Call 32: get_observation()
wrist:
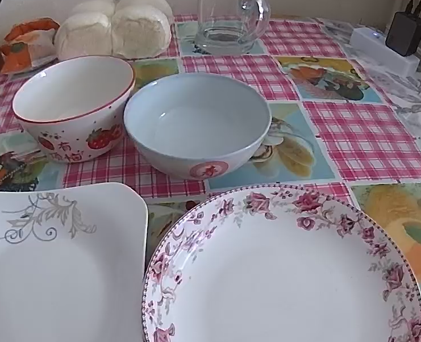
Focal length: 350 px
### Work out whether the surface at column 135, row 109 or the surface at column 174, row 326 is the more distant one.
the surface at column 135, row 109

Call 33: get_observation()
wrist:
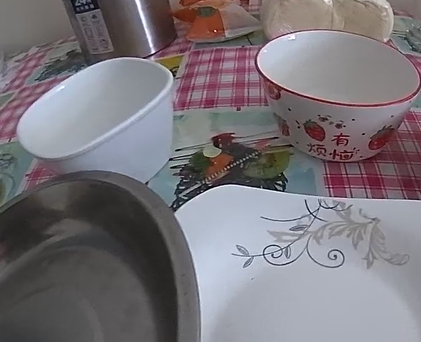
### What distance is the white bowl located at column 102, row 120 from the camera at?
29.2 cm

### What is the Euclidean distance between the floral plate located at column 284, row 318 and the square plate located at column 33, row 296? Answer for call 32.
17.1 cm

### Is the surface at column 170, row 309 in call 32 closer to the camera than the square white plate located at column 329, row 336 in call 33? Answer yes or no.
no

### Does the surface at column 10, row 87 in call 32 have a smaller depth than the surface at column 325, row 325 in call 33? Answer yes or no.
no

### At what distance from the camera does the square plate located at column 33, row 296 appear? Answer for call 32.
20.6 cm

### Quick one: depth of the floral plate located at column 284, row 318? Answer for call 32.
20.7 cm

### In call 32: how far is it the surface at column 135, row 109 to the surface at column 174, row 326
17.3 cm

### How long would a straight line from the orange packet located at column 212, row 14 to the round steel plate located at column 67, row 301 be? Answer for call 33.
33.8 cm

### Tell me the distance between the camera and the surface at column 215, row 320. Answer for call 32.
20.3 cm

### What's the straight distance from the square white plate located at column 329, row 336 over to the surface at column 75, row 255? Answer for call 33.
14.8 cm

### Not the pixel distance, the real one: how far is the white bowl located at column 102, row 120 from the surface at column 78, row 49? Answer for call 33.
27.2 cm

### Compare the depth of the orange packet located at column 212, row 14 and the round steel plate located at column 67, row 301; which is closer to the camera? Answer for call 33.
the round steel plate

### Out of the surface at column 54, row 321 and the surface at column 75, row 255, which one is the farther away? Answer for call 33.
the surface at column 75, row 255

